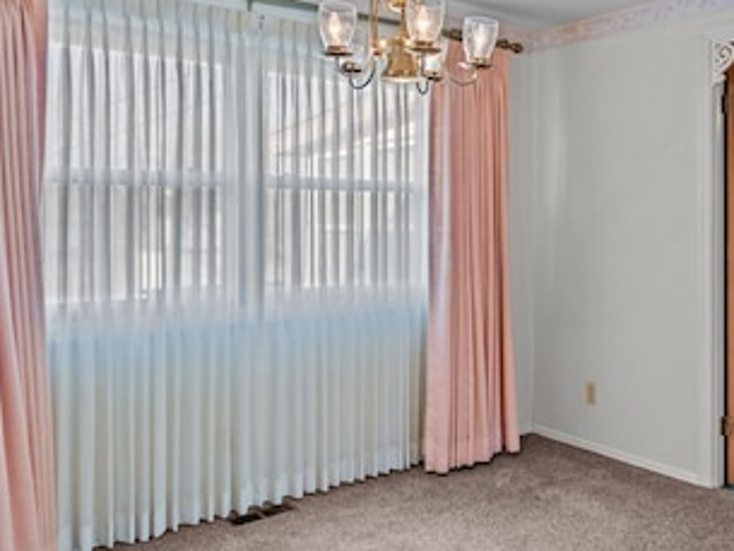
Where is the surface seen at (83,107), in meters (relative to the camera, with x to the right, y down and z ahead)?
(-1.09, -0.67, 3.30)

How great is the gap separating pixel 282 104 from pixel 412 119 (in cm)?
72

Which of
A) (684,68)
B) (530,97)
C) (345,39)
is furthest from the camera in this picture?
(530,97)

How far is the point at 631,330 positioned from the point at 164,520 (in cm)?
246

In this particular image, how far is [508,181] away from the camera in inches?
176

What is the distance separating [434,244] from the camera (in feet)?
13.7

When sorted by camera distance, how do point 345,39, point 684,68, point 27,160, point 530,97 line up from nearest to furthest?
point 345,39 < point 27,160 < point 684,68 < point 530,97

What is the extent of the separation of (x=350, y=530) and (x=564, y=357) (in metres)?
1.75

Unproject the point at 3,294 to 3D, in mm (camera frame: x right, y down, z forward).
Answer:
(-1234, 59, 3010)

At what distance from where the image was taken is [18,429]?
305cm

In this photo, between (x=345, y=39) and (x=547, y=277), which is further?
(x=547, y=277)

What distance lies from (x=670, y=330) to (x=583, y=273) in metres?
0.67

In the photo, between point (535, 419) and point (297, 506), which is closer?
point (297, 506)

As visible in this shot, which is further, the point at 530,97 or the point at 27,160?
the point at 530,97

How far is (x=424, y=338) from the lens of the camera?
4.26 m

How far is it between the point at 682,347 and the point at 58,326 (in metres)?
2.85

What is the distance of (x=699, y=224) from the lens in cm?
369

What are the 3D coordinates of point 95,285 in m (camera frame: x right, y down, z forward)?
(-1.05, 0.03, 3.36)

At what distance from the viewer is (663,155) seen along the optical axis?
12.7ft

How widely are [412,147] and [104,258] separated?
62.6 inches

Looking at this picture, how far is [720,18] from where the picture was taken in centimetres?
353

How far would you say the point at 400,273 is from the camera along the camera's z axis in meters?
4.14

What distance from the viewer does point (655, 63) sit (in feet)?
12.7
